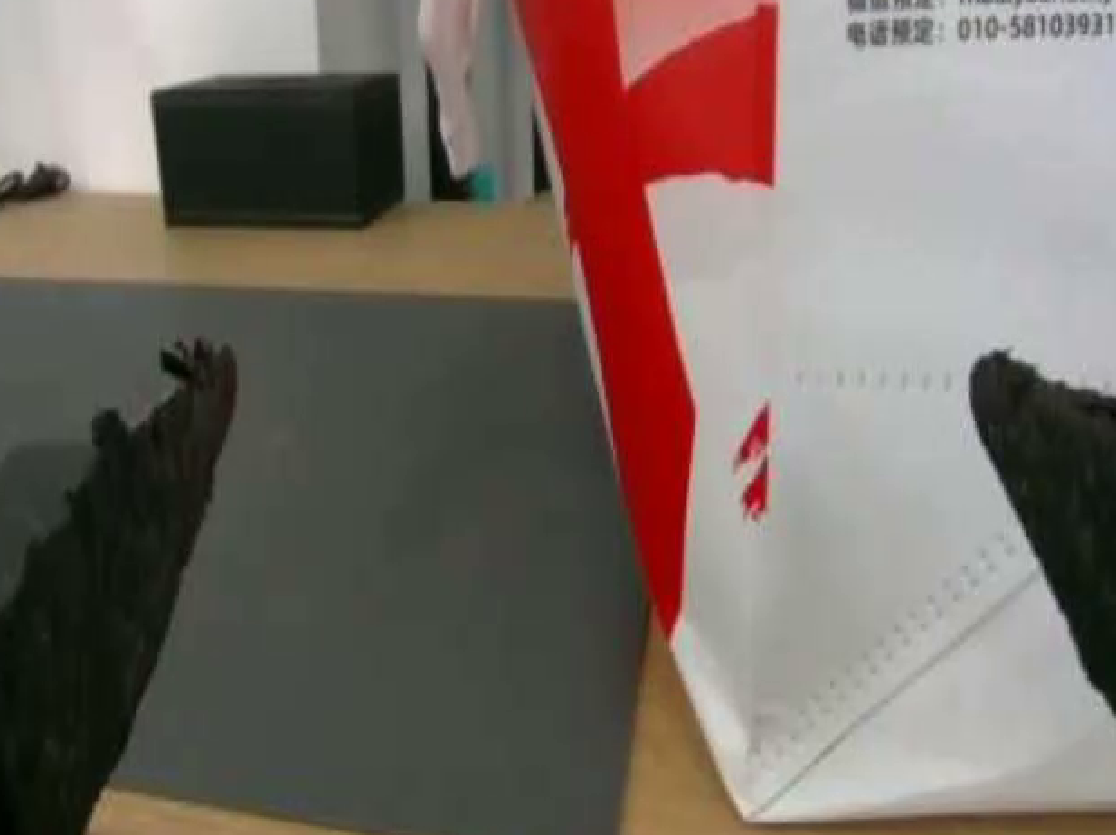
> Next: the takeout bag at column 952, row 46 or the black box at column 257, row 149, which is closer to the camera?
the takeout bag
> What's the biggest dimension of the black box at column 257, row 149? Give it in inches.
roughly 8.8 inches
